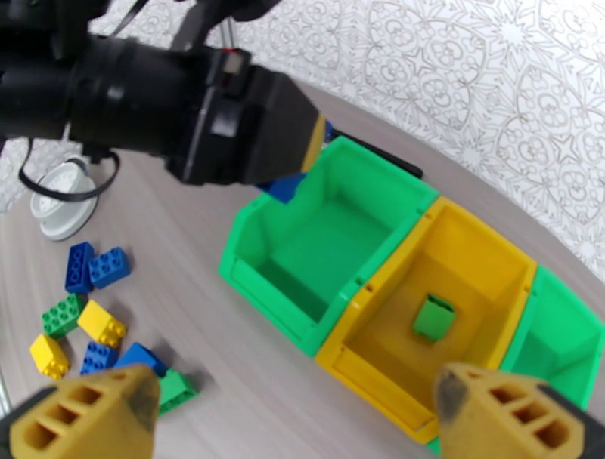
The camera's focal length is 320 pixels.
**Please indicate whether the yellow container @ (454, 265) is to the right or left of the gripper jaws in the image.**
right

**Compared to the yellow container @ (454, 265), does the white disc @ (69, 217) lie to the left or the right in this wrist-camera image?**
left

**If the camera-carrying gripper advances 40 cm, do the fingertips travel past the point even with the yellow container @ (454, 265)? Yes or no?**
Yes.

